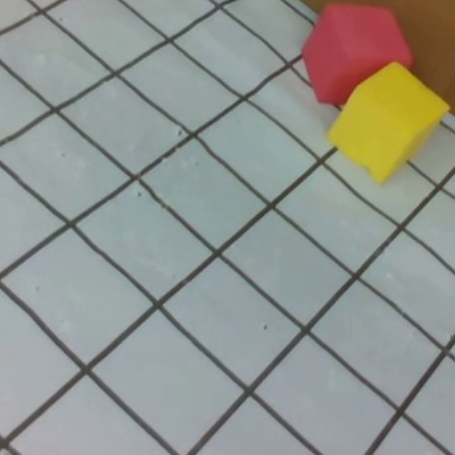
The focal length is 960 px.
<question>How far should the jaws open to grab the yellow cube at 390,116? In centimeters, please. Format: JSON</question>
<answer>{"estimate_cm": 4.0}</answer>
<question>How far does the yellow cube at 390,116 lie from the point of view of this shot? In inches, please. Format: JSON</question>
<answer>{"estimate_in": 16.7}</answer>
